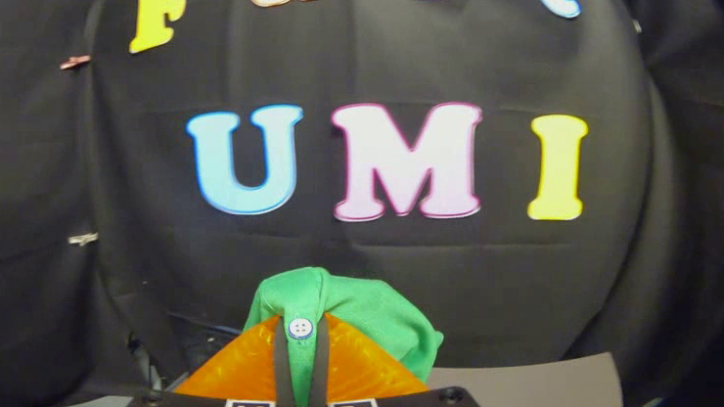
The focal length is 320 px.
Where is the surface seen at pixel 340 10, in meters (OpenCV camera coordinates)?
(-0.031, -0.554, 0.668)

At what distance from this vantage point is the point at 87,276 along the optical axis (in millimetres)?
805

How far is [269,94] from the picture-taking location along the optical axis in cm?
73.5

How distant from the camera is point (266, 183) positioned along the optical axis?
790mm

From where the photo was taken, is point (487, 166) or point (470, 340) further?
point (470, 340)

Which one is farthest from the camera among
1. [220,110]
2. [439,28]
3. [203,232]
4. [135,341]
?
[135,341]

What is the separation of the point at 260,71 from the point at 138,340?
4.006 ft

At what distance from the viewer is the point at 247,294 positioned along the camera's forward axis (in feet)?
2.854

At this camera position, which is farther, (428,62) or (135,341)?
(135,341)

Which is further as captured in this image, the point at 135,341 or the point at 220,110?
the point at 135,341

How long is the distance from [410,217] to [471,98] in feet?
1.189

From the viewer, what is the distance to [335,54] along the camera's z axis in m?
0.700

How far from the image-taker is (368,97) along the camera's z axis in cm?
72.1

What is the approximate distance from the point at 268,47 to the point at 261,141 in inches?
11.32

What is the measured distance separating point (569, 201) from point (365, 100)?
0.613 metres

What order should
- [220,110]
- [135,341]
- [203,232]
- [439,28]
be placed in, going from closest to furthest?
[439,28] → [220,110] → [203,232] → [135,341]

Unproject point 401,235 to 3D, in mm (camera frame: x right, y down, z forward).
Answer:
(100, 91, 792)

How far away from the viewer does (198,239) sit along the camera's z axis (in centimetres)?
84.2

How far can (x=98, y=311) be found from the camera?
0.837 meters

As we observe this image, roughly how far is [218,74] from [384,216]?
2.007ft

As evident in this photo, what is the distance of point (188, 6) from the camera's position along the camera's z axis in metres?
0.674

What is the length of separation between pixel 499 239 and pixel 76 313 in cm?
140.6

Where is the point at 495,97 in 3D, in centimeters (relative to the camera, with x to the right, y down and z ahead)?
(33.5, -28.3, 69.3)
